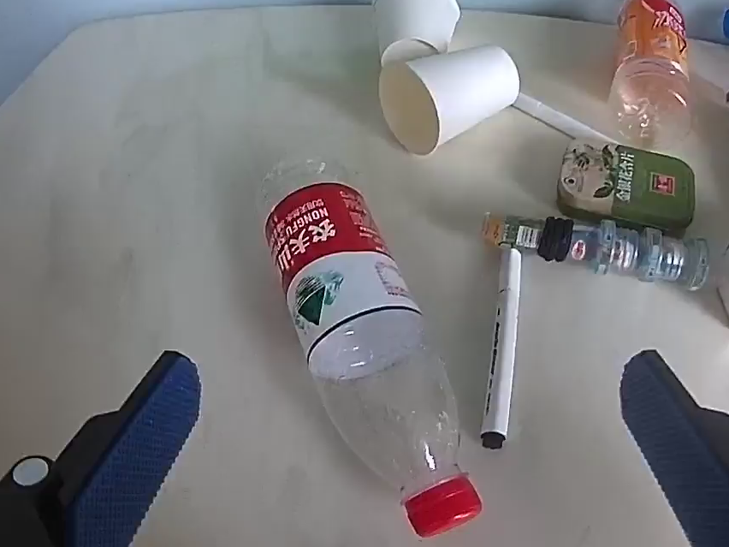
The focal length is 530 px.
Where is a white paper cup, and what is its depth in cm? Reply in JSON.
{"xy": [439, 96], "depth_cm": 33.3}
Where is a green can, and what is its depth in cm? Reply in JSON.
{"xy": [614, 181], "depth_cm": 32.5}
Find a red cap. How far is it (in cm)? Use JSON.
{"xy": [453, 502], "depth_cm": 19.5}
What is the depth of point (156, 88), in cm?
48.7
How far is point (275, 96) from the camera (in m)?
0.45
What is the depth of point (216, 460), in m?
0.25
